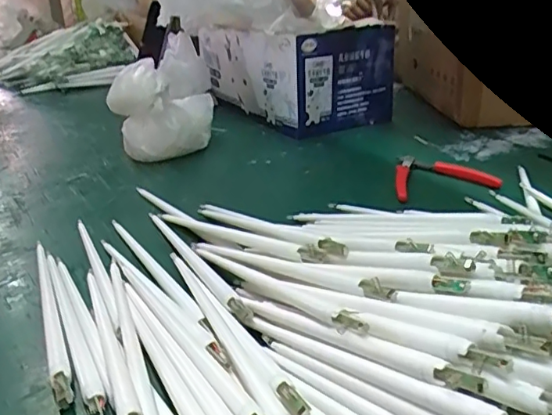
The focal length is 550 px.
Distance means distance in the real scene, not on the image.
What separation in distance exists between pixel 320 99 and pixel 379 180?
16.6cm

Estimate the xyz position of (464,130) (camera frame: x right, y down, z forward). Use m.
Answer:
(0.247, -0.101, 0.725)

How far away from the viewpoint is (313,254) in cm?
36.6

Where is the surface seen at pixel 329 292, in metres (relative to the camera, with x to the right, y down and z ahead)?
(0.032, 0.050, 0.327)

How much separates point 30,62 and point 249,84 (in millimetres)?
583

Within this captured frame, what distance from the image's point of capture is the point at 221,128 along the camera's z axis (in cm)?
79.0

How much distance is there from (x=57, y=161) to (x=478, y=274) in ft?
1.79

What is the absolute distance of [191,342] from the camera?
32.2cm

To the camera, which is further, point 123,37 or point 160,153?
point 123,37

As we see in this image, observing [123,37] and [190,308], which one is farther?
[123,37]

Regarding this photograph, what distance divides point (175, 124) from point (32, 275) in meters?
0.26

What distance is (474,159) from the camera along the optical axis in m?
0.64

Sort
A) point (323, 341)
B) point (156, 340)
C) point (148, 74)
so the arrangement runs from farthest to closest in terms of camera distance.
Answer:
point (148, 74)
point (156, 340)
point (323, 341)

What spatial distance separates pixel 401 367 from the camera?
0.26 metres

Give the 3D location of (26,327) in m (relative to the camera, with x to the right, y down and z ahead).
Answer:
(-0.164, 0.079, 0.363)

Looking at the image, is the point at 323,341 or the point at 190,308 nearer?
the point at 323,341

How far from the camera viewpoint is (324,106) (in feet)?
2.39

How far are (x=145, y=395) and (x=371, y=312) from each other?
0.12m

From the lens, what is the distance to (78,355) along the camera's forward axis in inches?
12.70

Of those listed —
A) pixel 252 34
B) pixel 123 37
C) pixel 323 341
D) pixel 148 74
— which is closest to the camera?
pixel 323 341

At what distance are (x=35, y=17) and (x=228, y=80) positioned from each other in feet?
3.33

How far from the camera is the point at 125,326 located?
1.117 feet

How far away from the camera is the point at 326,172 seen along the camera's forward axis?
0.63 m
